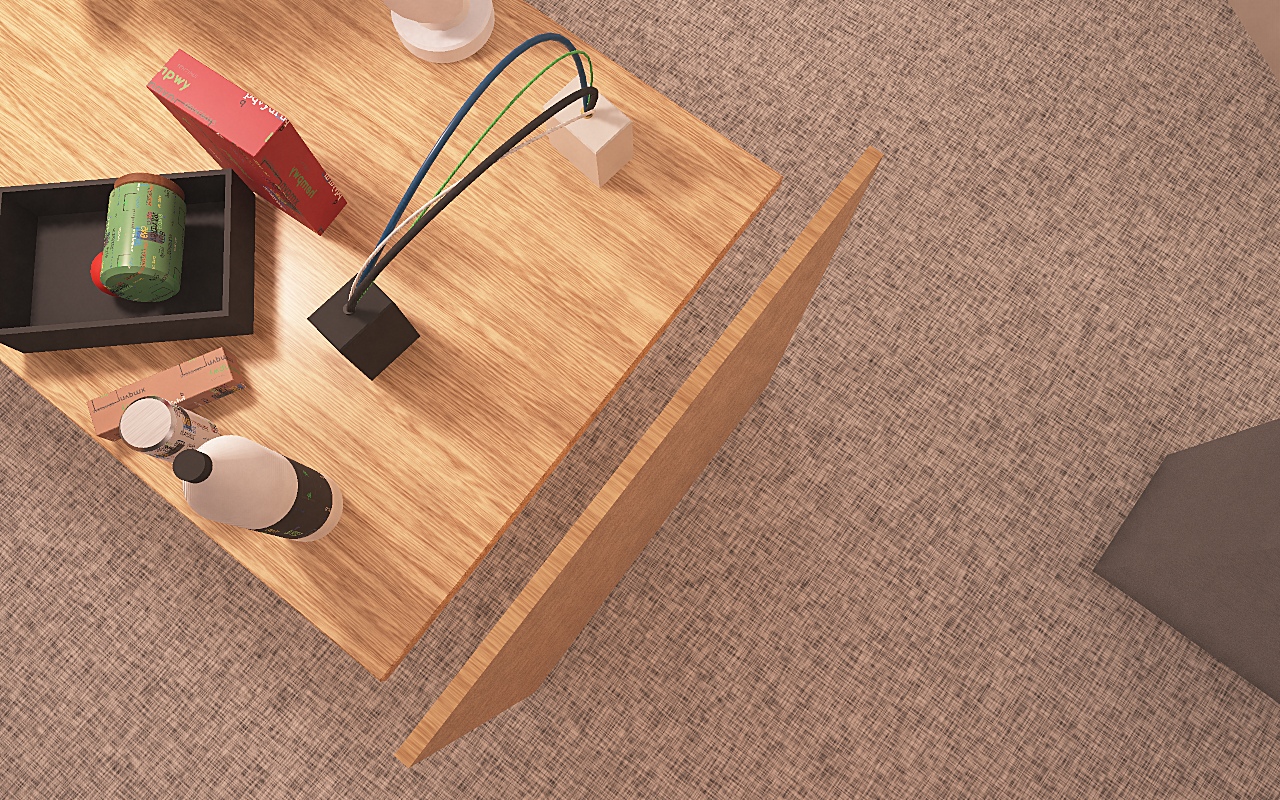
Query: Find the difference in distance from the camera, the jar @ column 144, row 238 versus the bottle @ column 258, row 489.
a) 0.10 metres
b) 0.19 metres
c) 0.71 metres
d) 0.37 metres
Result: b
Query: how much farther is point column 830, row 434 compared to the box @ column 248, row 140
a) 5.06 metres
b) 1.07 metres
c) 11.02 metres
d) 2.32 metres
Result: b
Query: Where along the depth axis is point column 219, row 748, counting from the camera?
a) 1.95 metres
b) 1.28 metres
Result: a
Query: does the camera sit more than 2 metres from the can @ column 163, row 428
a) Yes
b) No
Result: b
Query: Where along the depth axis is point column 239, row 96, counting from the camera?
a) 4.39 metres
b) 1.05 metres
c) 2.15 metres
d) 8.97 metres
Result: b
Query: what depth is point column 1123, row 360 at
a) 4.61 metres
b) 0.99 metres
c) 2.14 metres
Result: c
